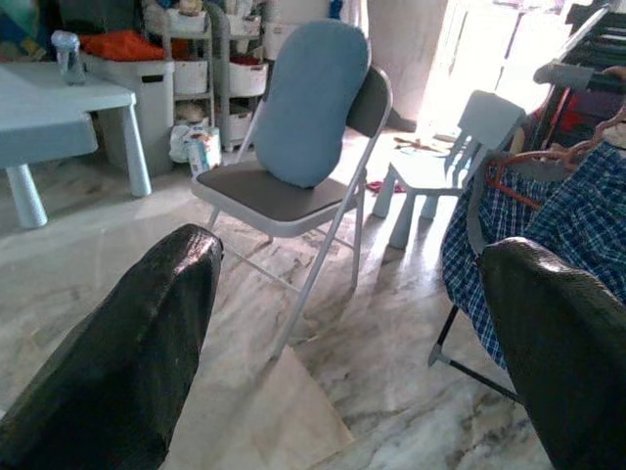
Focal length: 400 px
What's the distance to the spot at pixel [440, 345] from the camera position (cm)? around 107.1 centimetres
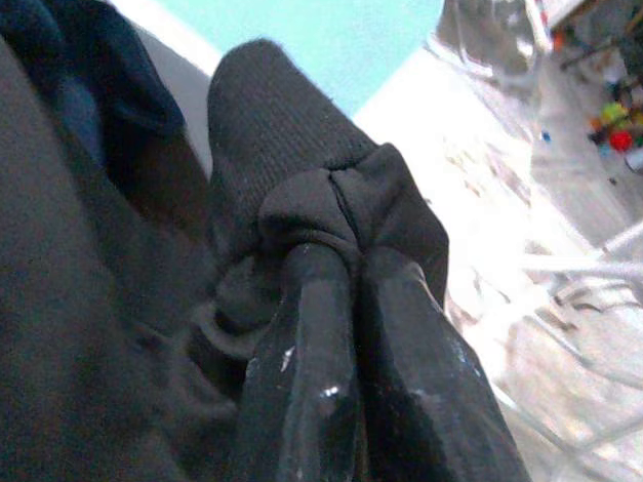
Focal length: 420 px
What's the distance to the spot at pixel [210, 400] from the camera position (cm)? around 9.6 centimetres
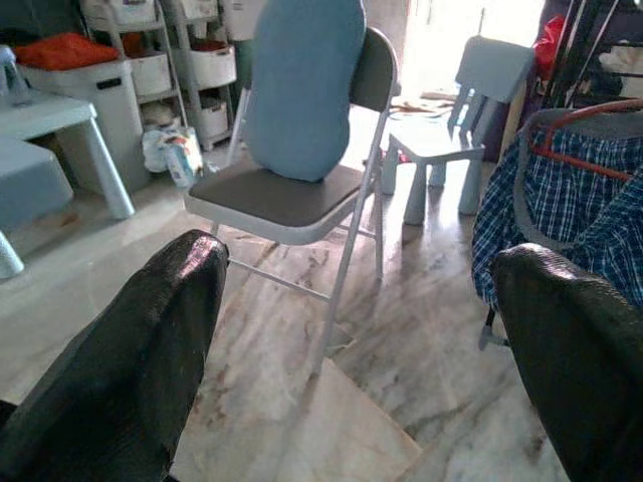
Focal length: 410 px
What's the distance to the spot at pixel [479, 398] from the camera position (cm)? around 91.6 centimetres
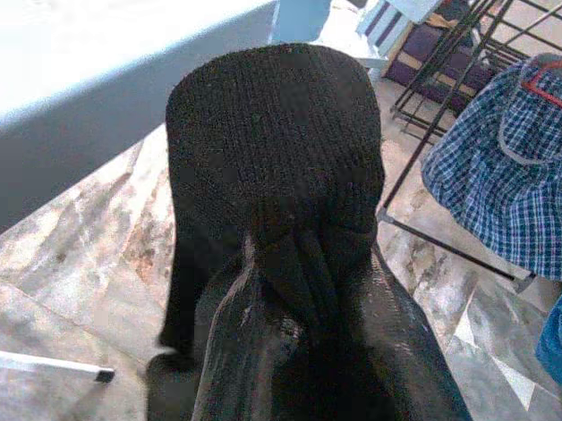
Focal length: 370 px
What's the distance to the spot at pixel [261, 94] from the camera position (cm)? around 6.8 centimetres
